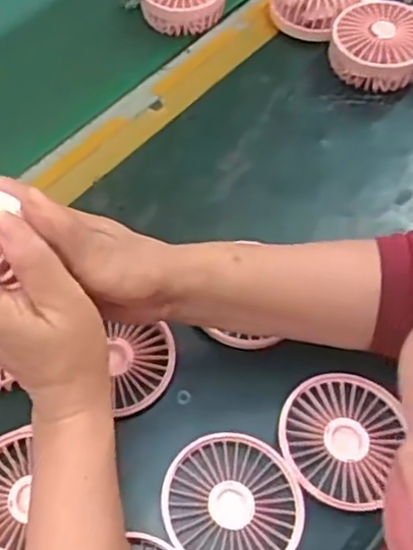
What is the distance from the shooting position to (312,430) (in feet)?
1.534

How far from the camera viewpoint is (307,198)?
1.868 feet

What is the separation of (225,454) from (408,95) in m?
0.372

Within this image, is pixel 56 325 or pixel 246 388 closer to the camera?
pixel 56 325

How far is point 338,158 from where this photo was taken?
0.590 meters

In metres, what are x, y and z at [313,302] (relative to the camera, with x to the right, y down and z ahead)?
(0.066, 0.017, 0.425)

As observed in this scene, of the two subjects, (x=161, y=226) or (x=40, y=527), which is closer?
(x=40, y=527)

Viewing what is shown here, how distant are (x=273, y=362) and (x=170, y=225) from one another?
0.140m

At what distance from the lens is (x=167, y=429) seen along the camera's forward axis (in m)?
0.467

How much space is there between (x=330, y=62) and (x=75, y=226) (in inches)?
15.43

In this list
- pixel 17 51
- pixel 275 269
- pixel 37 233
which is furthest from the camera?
pixel 17 51

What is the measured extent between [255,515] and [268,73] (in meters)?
0.392

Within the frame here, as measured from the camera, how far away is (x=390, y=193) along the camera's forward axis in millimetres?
575

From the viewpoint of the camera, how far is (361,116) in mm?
612

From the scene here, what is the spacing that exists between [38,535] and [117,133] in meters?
0.355

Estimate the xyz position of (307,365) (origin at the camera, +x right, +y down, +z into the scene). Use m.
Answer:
(0.071, 0.064, 0.490)

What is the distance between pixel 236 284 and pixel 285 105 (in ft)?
0.882

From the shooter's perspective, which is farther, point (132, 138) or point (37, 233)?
point (132, 138)

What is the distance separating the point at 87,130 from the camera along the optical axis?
590 mm

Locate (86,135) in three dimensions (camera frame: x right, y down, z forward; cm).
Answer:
(-10.9, -12.8, 58.4)

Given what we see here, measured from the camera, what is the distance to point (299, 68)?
0.631 m

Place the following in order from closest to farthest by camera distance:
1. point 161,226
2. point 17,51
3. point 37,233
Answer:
point 37,233 < point 161,226 < point 17,51

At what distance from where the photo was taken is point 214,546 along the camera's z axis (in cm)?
42.7
